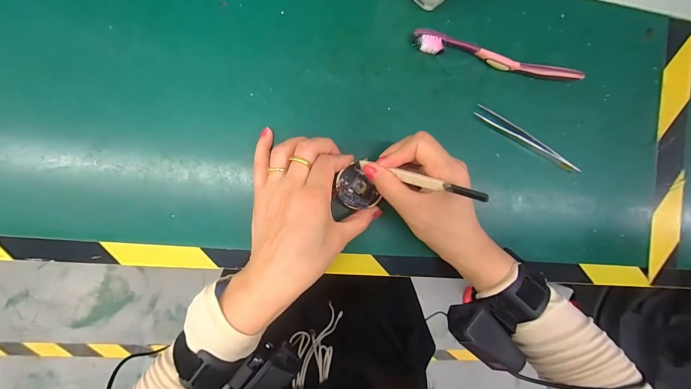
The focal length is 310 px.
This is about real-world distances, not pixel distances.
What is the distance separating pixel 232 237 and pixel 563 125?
352mm

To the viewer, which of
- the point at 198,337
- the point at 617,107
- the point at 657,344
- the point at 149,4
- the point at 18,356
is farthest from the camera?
the point at 18,356

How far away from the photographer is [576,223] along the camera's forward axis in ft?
1.057

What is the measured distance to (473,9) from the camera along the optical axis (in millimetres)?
302

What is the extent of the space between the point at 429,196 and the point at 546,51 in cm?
22.1

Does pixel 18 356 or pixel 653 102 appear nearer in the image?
pixel 653 102

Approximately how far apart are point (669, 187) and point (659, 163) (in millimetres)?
30

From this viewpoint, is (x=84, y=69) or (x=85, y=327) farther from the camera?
(x=85, y=327)

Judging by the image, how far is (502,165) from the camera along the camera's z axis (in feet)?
1.014

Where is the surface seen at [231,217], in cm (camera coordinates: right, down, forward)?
(-9.9, 2.0, 27.0)

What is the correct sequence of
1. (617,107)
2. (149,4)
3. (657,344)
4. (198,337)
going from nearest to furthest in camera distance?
(198,337) → (149,4) → (617,107) → (657,344)

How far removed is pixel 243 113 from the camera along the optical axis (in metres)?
0.270

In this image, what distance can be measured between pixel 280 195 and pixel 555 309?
0.243m

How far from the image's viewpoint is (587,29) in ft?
1.055

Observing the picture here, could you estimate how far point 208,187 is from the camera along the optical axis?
0.267 metres

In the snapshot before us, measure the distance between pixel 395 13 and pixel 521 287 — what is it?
26.7 centimetres

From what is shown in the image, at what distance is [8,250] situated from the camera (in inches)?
9.51

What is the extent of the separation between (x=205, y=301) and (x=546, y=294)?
10.83 inches

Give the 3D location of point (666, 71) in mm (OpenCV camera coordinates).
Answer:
(362, -138, 343)

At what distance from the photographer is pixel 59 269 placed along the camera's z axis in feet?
3.009

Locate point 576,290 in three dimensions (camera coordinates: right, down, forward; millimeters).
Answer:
(555, 231, 732)

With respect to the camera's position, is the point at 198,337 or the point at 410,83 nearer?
the point at 198,337

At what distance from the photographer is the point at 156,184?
26.0 cm
